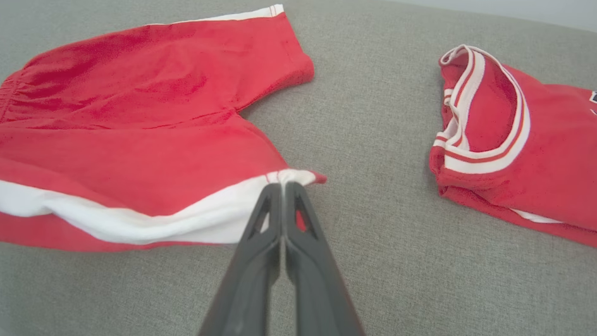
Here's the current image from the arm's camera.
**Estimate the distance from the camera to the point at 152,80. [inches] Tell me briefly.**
That's 12.9 inches.

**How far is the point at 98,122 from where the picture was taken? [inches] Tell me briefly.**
About 11.6 inches from the camera.

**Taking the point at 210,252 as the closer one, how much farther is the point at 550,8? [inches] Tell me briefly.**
It's 10.0 inches deeper.

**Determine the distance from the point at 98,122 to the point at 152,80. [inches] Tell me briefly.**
roughly 2.7 inches

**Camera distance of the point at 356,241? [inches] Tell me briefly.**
I'd say 9.7 inches.

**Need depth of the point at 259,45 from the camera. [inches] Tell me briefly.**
Looks like 14.4 inches.

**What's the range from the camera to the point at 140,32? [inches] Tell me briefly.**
14.4 inches or so.

